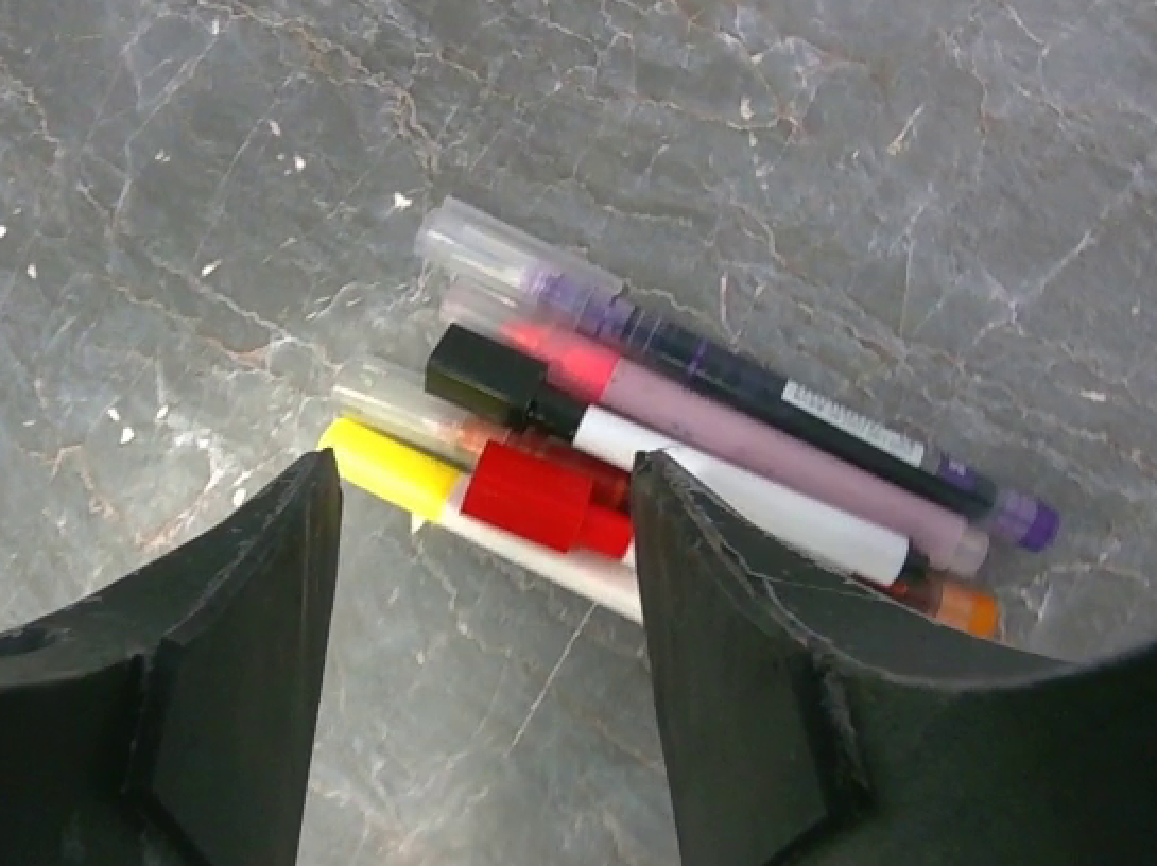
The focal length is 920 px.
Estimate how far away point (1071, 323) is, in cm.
18.7
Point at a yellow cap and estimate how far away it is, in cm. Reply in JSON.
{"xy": [385, 468], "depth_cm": 19.6}
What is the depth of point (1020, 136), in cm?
19.1
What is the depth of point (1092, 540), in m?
0.183
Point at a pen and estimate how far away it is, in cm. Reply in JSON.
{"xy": [478, 247], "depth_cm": 19.7}
